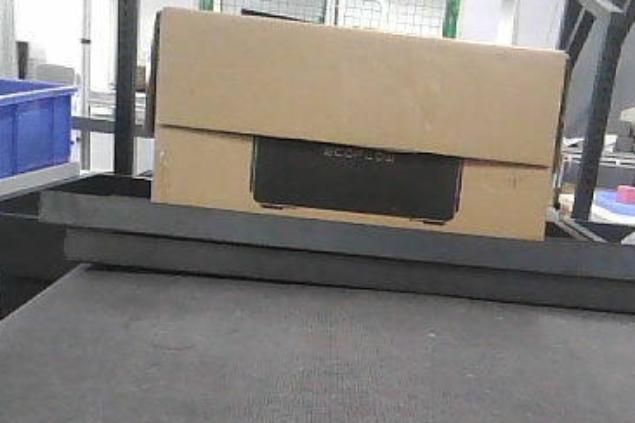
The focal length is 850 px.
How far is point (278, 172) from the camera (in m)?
0.98
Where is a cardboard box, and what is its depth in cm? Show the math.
Pixel: (302, 120)
Edge pixels: (152, 104), (553, 145)
Size in the image = sqrt((553 - 152)**2 + (145 - 104)**2) = 403 px
Real size ~ 45.9 cm
Distance = focal length * real size / size in the image = 850 * 45.9 / 403 = 96.8 cm
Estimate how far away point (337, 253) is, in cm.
98.1
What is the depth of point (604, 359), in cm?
83.1
